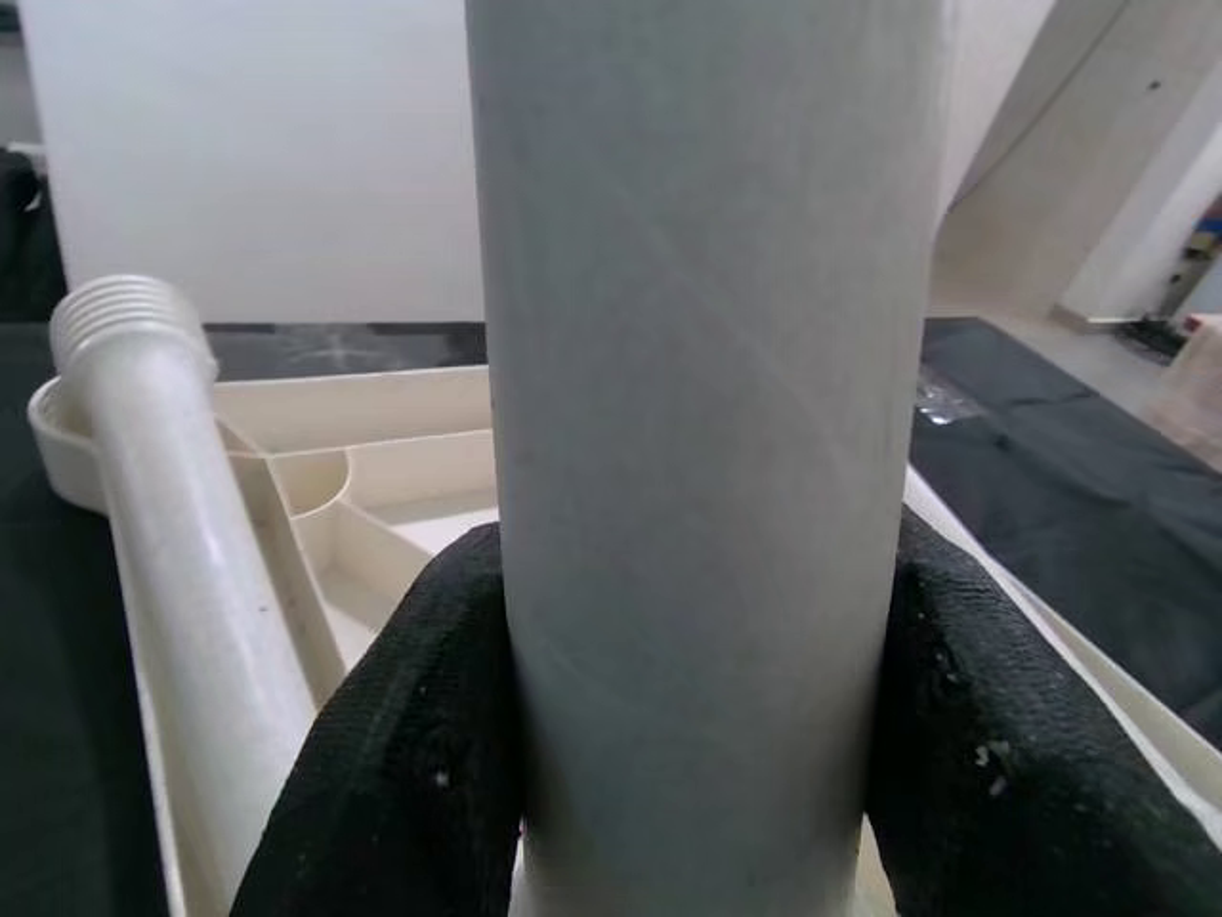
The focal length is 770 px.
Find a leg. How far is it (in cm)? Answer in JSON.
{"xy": [709, 438], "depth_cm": 5.7}
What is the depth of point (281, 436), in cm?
33.6
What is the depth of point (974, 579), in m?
0.069
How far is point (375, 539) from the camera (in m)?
0.281
